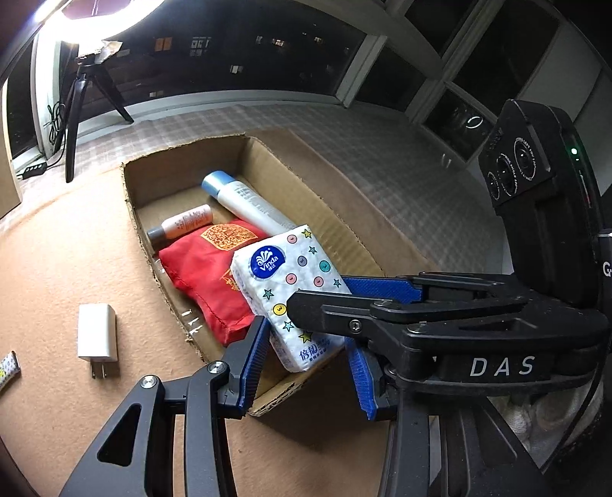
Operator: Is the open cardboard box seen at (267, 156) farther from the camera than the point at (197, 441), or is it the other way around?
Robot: open cardboard box seen at (267, 156)
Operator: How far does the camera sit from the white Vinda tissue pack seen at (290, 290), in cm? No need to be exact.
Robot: 12
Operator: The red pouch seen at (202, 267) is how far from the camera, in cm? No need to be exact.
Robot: 16
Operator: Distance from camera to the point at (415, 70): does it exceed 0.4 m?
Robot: yes
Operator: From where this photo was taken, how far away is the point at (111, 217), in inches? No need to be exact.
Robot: 8
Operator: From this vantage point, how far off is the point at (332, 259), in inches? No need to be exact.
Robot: 10
